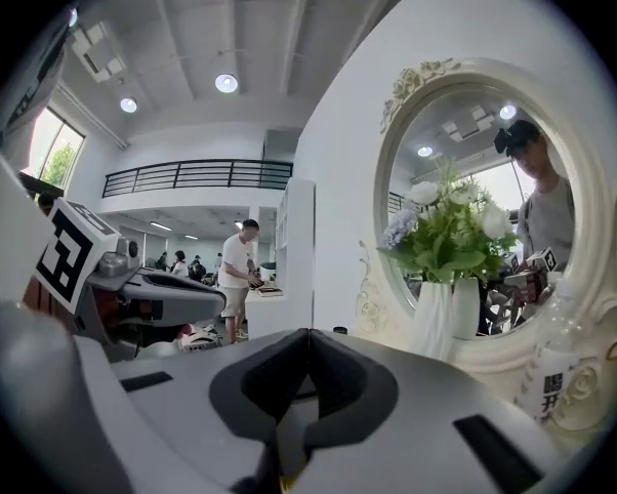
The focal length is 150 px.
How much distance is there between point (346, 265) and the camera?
25.31 inches

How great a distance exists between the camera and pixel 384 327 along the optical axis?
381 mm

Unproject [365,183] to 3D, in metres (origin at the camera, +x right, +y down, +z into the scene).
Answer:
(0.199, -0.223, 0.507)

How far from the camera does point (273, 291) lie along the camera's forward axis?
1.565m

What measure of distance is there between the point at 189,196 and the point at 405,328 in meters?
4.238

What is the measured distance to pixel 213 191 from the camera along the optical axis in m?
3.155

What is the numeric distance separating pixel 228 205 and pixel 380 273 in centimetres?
359.4

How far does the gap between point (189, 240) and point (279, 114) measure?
15.330ft

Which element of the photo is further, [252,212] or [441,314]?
[252,212]

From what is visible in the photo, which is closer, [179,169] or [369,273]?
[369,273]

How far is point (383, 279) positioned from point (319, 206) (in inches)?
39.13

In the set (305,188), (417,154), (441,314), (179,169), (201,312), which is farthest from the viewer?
(179,169)

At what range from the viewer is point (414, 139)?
0.345m

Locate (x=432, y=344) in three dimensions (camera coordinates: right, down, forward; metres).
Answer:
(0.193, 0.150, 0.176)

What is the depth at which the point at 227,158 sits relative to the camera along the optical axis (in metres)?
3.409

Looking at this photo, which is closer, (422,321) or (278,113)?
(422,321)

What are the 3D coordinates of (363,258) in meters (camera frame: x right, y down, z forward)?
(0.183, 0.039, 0.499)

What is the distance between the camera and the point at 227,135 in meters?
3.374

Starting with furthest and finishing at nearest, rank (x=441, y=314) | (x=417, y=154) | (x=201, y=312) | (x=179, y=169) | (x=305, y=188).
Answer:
(x=179, y=169), (x=305, y=188), (x=417, y=154), (x=441, y=314), (x=201, y=312)

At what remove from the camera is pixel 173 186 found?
9.492ft

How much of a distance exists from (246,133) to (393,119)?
452.0 centimetres

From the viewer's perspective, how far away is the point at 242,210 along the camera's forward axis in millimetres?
3571

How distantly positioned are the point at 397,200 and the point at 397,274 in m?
0.218
